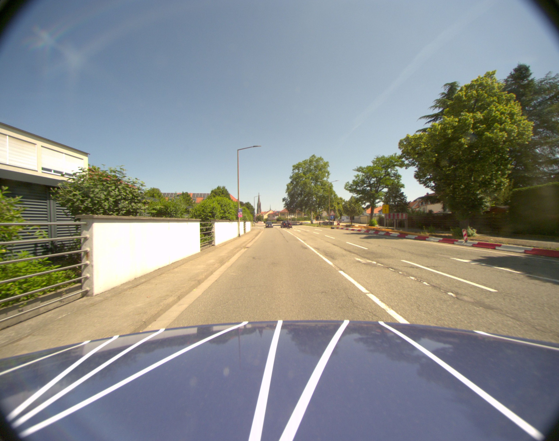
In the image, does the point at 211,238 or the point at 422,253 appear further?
the point at 211,238

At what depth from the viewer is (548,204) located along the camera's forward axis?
12.7 metres

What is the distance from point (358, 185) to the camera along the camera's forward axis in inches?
1470

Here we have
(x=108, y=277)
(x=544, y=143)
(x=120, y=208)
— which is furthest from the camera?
(x=544, y=143)

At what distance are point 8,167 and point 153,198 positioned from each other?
18264 millimetres

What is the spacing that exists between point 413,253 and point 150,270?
10068 mm

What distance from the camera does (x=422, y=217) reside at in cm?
2683

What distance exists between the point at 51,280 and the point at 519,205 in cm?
2444

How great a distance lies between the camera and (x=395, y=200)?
87.6ft

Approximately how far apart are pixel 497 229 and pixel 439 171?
21.2ft

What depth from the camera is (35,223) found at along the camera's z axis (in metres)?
4.99

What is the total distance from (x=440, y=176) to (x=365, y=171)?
2163 centimetres

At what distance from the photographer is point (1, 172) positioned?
48.4 ft

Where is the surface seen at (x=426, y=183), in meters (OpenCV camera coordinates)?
(13.17, -3.55, 17.69)

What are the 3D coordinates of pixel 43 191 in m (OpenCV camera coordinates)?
(-7.15, -0.96, 5.93)

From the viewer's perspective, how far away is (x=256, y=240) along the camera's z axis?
55.4ft

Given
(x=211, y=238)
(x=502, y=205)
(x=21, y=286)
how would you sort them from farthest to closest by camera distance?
(x=502, y=205) → (x=211, y=238) → (x=21, y=286)

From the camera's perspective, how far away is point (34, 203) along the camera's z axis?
16.3ft

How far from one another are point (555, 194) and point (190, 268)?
2147cm

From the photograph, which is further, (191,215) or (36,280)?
(191,215)

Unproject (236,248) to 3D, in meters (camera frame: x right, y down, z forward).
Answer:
(-2.72, 1.57, 11.99)

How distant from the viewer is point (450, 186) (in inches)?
585

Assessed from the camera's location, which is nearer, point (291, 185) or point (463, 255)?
point (463, 255)
